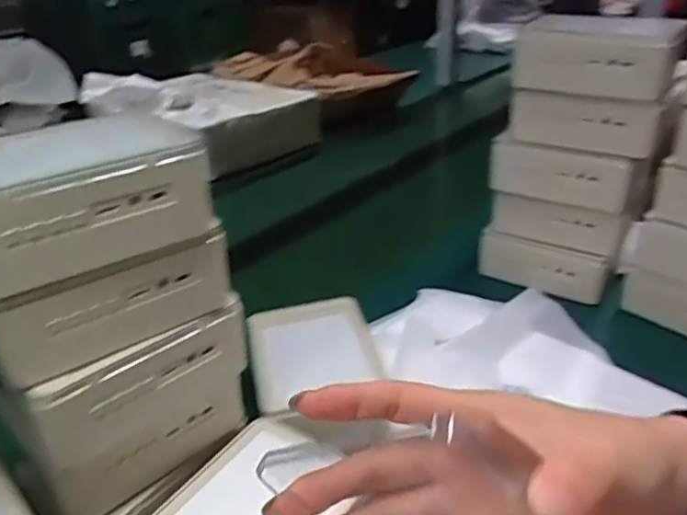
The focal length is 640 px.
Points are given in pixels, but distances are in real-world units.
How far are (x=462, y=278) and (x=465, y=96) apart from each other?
0.52 m

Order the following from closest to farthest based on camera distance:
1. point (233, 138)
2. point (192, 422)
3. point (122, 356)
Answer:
point (122, 356), point (192, 422), point (233, 138)

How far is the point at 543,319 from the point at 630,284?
0.09 meters

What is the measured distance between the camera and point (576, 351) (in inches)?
24.30

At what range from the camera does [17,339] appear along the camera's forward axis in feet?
1.08

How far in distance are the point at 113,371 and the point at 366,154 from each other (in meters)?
1.10

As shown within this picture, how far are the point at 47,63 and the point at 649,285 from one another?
2436 mm

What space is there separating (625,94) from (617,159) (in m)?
0.07

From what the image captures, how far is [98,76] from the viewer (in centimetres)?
129.1

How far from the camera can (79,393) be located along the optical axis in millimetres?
347

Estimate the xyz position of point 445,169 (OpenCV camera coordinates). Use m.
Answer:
(0.195, -0.169, 1.240)

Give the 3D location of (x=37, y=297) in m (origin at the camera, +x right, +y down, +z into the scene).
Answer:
(-0.162, 0.021, 0.327)

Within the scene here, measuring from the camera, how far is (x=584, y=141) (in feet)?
2.12

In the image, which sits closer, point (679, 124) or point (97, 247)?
point (97, 247)

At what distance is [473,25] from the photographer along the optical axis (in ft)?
6.29

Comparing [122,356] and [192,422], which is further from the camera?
[192,422]

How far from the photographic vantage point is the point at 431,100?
5.012 feet

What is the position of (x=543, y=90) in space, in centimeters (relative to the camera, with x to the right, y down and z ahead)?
(19.5, -16.3, 63.5)

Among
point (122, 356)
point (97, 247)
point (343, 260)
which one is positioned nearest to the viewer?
point (97, 247)

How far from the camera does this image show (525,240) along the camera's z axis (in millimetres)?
721

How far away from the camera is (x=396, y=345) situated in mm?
627

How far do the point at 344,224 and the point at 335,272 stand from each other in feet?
0.34

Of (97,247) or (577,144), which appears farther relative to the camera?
(577,144)
